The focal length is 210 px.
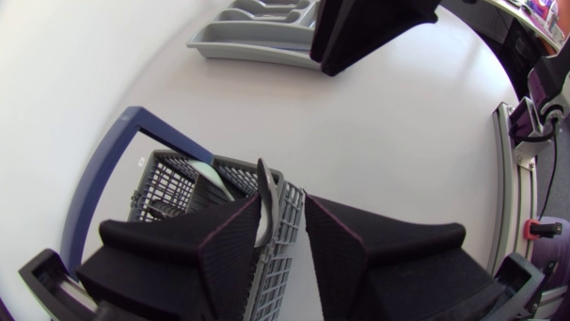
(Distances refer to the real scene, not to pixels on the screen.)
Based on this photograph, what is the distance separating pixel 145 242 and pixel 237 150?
287mm

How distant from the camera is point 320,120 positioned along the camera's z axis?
12.20 inches

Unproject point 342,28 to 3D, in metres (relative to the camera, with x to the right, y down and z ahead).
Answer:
(0.034, -0.075, 0.103)

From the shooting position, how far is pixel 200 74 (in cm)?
41.9

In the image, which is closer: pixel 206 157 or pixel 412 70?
pixel 206 157

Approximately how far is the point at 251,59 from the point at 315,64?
0.142 m

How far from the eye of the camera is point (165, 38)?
544 mm

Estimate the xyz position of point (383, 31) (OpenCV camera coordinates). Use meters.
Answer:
(0.058, -0.074, 0.098)

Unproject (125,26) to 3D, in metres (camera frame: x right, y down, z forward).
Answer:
(-0.465, -0.375, 0.395)

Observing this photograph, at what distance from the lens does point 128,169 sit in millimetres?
355

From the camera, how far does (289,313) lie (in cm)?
21.2

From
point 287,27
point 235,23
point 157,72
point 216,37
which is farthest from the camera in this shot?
point 157,72

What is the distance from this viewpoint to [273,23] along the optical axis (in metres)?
0.366

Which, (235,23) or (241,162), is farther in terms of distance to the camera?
(235,23)

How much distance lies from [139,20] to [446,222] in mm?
849

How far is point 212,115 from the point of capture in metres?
0.360

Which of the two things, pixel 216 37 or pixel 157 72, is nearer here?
pixel 216 37

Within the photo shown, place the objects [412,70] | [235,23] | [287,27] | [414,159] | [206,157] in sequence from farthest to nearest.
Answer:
[235,23], [287,27], [412,70], [414,159], [206,157]

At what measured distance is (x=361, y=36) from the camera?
4.12 inches

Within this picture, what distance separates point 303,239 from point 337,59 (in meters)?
0.204

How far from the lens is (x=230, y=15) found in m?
0.442

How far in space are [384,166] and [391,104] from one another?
0.105 m

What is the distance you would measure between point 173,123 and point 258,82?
0.185 metres
